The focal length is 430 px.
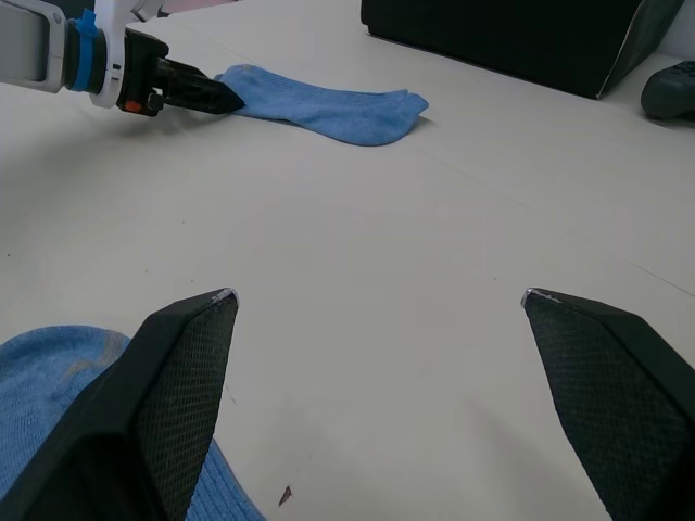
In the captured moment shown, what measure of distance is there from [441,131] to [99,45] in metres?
0.274

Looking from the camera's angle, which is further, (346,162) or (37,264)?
(346,162)

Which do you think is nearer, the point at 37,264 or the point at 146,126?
the point at 37,264

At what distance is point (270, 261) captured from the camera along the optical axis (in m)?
0.243

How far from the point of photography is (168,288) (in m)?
0.227

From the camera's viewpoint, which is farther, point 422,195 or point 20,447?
point 422,195

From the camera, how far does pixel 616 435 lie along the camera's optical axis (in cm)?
6.9

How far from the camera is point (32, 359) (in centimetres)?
18.7

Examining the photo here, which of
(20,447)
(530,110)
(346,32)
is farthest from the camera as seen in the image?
(346,32)

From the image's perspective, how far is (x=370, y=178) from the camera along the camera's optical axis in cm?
30.9

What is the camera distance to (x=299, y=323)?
8.33 inches

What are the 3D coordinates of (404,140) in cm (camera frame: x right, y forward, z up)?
(4.8, 35.0, 9.7)

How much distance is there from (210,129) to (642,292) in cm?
33.8

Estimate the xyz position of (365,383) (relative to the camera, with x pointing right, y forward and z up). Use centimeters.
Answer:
(0.8, 18.8, -5.6)

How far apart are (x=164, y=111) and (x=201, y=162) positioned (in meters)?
0.106

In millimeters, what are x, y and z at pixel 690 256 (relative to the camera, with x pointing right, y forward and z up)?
(210, 255, 1)

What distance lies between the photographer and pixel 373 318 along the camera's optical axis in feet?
0.705

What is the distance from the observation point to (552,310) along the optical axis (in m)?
0.091

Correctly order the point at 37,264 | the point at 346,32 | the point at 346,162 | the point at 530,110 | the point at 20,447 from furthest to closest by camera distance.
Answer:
the point at 346,32 > the point at 530,110 > the point at 346,162 > the point at 37,264 > the point at 20,447

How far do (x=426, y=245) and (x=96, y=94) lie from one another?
28.4cm

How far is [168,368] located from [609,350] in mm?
72

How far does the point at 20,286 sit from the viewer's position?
22.7cm

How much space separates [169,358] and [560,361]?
75 mm
